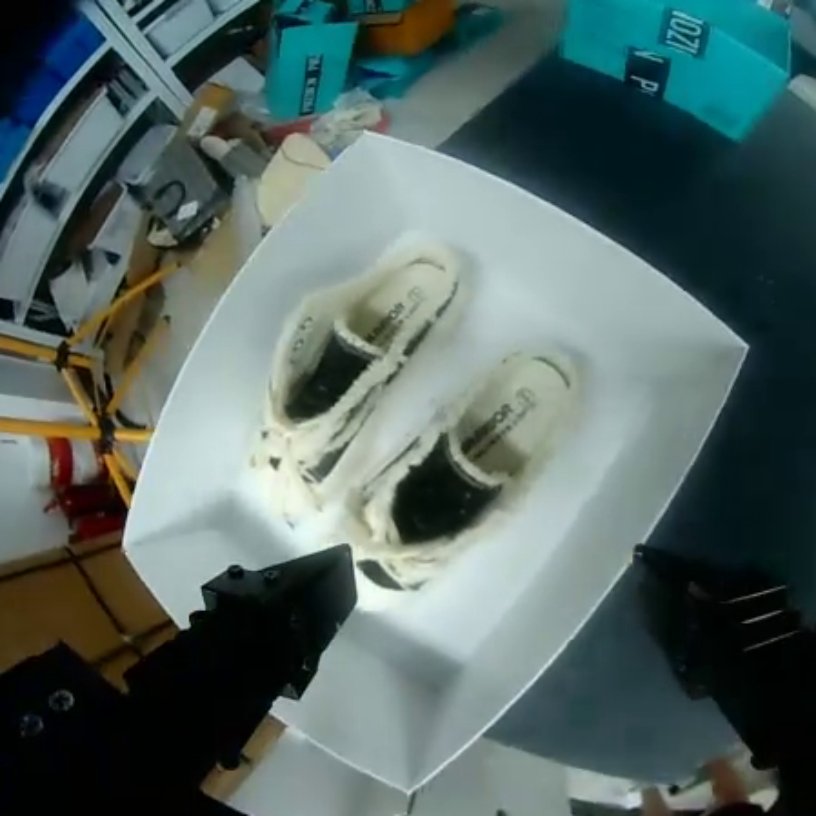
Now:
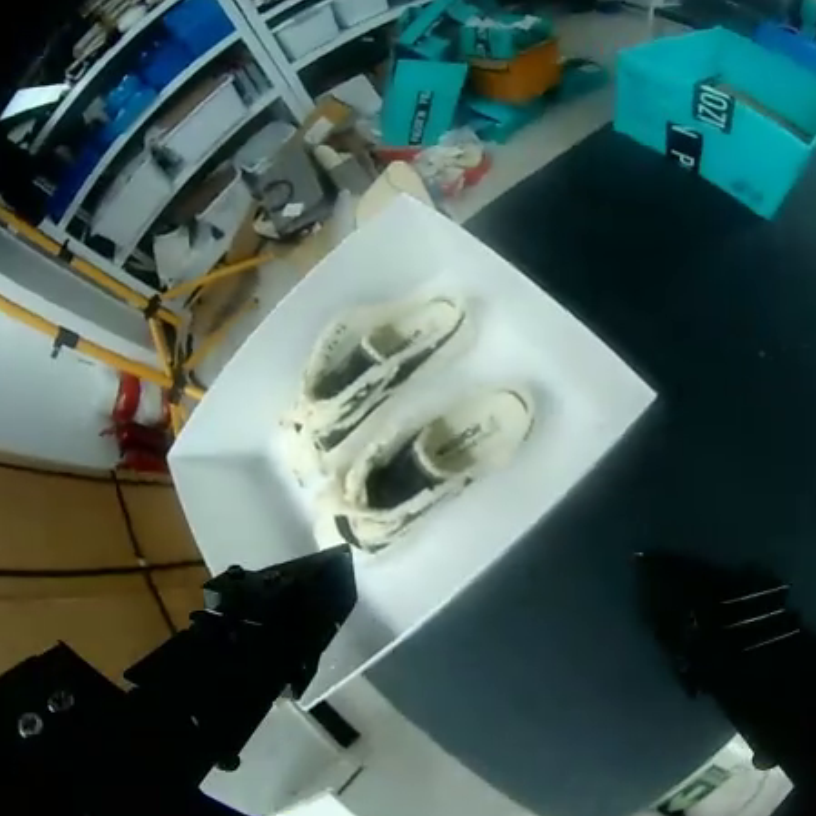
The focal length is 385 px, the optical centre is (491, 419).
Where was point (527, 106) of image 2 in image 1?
[422, 56]
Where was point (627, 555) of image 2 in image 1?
[688, 508]
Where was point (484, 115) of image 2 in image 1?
[377, 72]
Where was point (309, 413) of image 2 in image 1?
[288, 441]
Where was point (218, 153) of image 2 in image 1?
[100, 174]
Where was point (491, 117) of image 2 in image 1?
[386, 73]
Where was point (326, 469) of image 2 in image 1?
[321, 504]
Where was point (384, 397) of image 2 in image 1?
[380, 397]
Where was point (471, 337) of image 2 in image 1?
[466, 300]
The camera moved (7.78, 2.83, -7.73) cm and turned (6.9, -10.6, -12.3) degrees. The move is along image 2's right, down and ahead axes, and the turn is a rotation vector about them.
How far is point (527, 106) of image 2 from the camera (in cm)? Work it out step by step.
Match in image 1: (422, 56)
Lens distortion: too large to triangulate
Depth ≈ 131.1 cm
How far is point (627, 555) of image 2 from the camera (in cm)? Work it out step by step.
Match in image 1: (688, 508)
Lens distortion: too large to triangulate
Depth ≈ 34.5 cm
